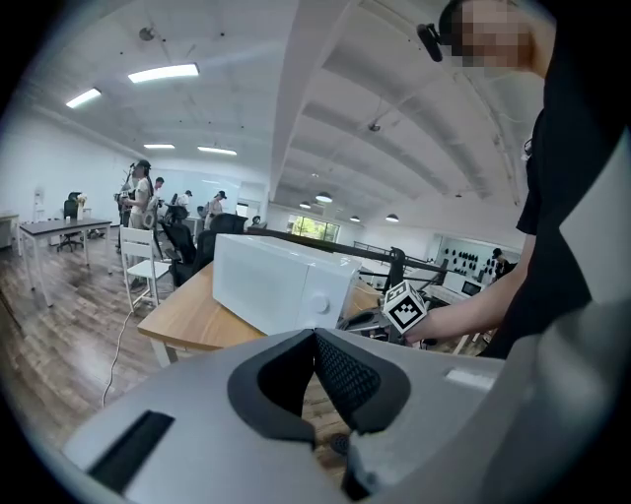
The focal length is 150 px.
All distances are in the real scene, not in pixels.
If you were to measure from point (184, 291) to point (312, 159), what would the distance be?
5035 millimetres

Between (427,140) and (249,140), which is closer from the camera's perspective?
(427,140)

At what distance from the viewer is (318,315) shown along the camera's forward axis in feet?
1.083

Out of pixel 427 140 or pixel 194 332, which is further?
pixel 427 140

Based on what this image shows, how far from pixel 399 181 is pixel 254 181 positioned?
5.114 meters

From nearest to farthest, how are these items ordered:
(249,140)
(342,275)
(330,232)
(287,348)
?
(287,348)
(342,275)
(249,140)
(330,232)

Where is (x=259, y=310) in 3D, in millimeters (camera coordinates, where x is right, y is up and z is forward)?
(-155, -162, 400)

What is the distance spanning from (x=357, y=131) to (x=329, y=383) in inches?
163.15

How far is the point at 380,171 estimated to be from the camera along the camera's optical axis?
13.806 ft

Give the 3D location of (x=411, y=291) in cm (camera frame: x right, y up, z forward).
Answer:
(19.2, -7.4, 25.9)

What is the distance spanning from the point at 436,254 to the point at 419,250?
735 mm

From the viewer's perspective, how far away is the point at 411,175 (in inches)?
152.49

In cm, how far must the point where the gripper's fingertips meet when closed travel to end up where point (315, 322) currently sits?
24.8

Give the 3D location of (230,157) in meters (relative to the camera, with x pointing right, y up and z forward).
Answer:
(-2.947, 3.433, 4.315)

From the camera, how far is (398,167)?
3710 millimetres

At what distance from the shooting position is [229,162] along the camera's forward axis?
4429 millimetres

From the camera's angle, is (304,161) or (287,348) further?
(304,161)

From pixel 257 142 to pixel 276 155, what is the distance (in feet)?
8.767

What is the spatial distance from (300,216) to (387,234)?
3.809 m

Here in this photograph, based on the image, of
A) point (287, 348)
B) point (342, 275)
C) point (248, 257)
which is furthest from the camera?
point (248, 257)

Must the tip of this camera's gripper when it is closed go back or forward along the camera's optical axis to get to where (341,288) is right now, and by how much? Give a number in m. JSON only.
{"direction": "forward", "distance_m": 0.199}

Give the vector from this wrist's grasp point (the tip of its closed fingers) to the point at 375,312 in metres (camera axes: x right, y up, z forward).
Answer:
(0.139, -0.087, 0.221)

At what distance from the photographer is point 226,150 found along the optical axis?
11.586 ft

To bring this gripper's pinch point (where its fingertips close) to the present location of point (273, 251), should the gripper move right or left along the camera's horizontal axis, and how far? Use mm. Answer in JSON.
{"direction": "left", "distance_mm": 114}

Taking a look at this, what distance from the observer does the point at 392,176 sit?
4.263 meters

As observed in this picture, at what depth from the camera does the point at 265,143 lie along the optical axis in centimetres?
382.4

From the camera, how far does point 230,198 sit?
472.2 cm
